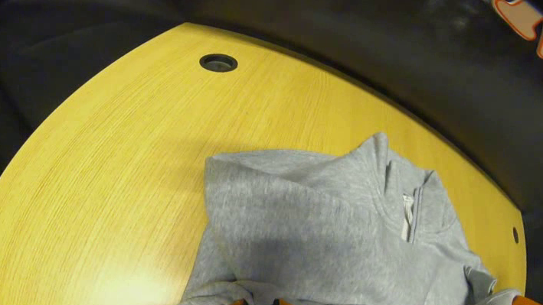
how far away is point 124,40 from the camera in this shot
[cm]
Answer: Approximately 31.7 cm.
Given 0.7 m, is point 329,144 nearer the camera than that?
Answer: yep
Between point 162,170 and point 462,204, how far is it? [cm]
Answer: approx 47.6 cm
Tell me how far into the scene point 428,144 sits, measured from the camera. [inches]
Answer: 15.6 in from the camera.
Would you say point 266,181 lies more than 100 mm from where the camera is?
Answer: yep
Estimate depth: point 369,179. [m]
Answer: About 0.250 m from the camera.
